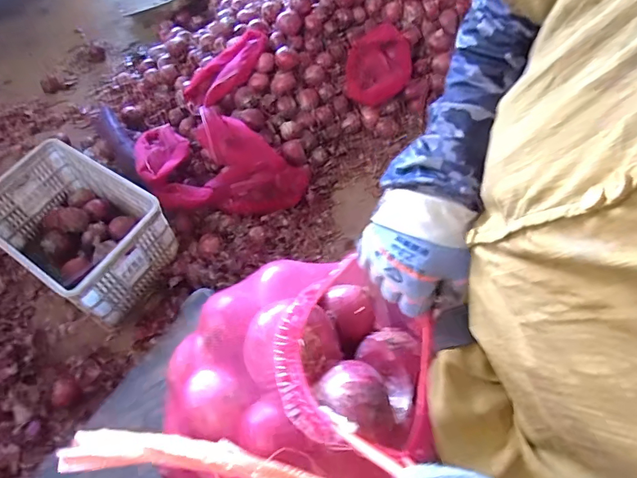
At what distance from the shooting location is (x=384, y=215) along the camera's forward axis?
1.310 ft

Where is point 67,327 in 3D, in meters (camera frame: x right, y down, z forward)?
(-0.815, 0.284, 1.345)

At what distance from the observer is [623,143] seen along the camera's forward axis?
0.648ft

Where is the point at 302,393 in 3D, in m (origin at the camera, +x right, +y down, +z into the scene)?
(-0.016, 0.132, 0.384)

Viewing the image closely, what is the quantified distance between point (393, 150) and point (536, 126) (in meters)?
1.462

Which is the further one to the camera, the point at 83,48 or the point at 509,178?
the point at 83,48

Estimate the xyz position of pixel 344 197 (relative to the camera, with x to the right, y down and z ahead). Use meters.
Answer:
(0.086, -0.153, 1.573)

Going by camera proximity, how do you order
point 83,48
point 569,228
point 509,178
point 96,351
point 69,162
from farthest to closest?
1. point 83,48
2. point 69,162
3. point 96,351
4. point 509,178
5. point 569,228

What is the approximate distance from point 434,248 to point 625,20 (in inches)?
7.80

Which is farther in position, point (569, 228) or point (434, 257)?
point (434, 257)

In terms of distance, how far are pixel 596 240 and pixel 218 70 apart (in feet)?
5.086

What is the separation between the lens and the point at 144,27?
2.163m

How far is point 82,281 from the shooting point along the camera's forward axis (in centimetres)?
110.7

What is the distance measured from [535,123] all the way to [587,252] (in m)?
0.092

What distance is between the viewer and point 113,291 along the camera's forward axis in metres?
1.232

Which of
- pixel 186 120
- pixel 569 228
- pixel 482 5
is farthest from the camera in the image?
pixel 186 120

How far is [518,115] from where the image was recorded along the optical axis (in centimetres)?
28.9

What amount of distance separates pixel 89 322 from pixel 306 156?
36.59 inches

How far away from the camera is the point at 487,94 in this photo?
35.5 centimetres

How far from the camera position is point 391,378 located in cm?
46.3

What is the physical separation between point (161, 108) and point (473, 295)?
66.64 inches

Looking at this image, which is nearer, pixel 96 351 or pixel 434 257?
pixel 434 257

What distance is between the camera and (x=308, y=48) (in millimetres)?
1588
